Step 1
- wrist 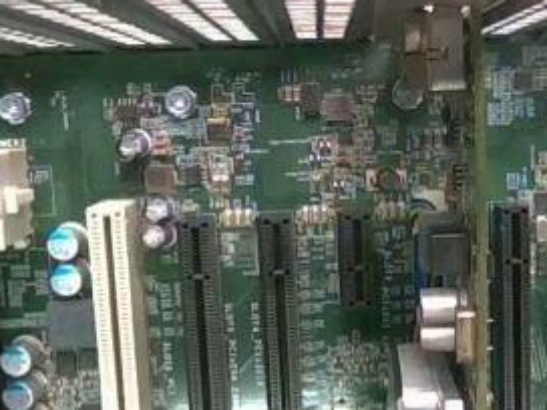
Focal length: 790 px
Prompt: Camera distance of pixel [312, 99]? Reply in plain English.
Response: Pixel [312, 99] has a depth from the camera of 0.208 m.

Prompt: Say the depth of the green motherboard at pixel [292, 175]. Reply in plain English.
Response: The camera's distance to the green motherboard at pixel [292, 175] comes out to 0.210 m.

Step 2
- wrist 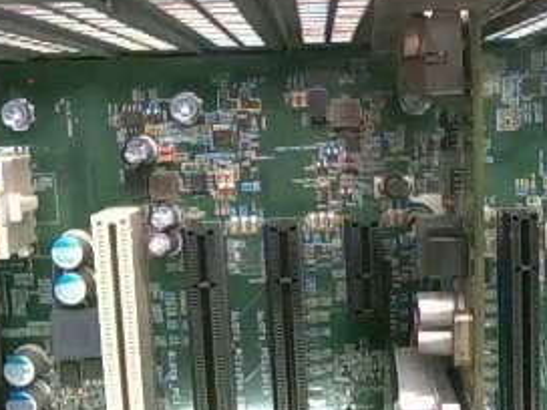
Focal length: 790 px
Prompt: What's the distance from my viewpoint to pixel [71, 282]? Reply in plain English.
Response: Seen from the camera, pixel [71, 282] lies at a depth of 0.208 m.

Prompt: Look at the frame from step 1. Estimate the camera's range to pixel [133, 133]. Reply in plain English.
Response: The camera is separated from pixel [133, 133] by 0.209 m.

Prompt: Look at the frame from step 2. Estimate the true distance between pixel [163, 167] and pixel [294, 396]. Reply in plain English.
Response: The real-world distance between pixel [163, 167] and pixel [294, 396] is approximately 0.070 m.

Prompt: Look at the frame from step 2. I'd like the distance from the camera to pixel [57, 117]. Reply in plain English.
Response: From where the picture was taken, pixel [57, 117] is about 0.210 m away.

